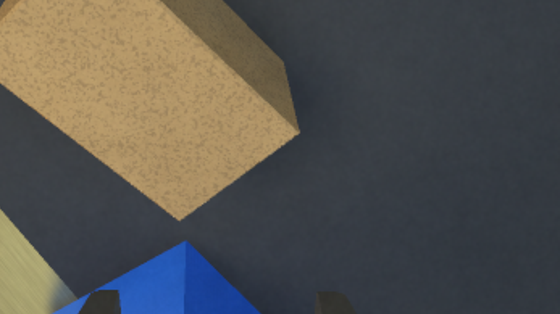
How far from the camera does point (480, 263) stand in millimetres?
253

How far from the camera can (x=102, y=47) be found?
0.461ft

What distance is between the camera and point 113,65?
0.471ft

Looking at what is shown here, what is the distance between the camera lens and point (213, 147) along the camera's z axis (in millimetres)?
160

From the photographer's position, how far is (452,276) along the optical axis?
0.256 meters

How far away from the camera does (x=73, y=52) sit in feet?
0.461

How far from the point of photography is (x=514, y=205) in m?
0.237

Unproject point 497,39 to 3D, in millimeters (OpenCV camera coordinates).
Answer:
(64, -35, 197)

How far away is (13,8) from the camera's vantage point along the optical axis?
133 millimetres
